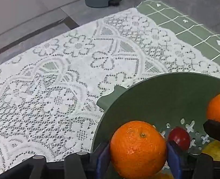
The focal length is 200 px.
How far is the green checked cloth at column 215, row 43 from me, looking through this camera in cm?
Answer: 38.0
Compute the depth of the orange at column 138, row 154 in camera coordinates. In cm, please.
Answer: 12.8
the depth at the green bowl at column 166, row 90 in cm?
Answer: 22.8
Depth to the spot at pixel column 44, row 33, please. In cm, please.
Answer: 122.1
